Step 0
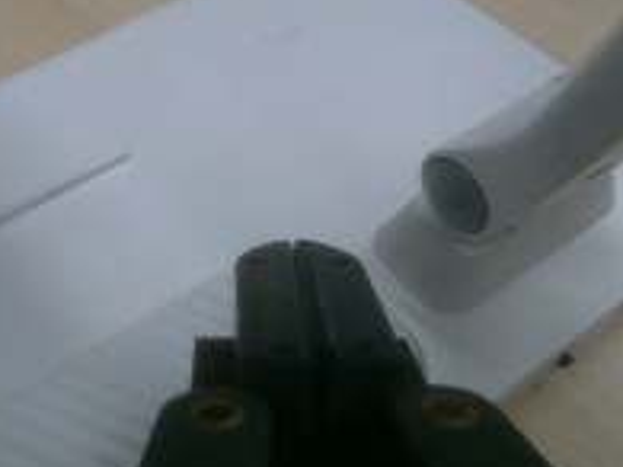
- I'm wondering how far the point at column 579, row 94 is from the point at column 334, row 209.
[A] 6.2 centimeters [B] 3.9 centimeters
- [A]
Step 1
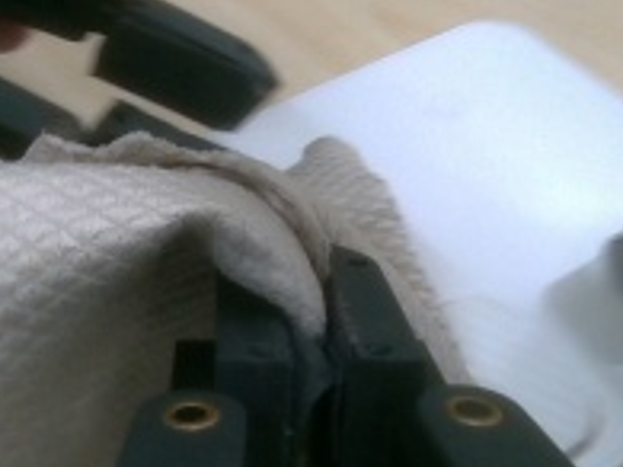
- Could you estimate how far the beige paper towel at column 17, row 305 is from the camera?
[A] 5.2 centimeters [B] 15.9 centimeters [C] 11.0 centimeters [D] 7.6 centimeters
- [D]
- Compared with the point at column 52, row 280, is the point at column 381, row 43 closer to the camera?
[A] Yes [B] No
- [B]
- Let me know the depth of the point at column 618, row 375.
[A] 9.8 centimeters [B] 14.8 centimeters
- [B]
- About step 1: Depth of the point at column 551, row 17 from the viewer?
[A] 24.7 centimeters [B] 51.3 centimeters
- [A]
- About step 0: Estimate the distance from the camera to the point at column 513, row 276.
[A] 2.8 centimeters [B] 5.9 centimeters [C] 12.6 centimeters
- [C]
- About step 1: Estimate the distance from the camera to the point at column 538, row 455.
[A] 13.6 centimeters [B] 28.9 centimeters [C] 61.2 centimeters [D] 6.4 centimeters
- [D]
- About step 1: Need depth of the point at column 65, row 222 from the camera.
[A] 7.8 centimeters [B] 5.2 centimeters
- [A]
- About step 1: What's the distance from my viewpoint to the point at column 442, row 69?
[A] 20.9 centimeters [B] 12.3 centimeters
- [A]
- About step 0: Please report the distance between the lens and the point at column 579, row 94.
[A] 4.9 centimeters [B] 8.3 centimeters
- [B]
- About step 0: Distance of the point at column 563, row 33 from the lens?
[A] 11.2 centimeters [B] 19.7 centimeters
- [B]
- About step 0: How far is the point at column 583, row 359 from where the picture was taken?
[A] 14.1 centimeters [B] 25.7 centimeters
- [A]
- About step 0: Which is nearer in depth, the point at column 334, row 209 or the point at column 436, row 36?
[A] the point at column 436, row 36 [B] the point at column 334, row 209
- [B]
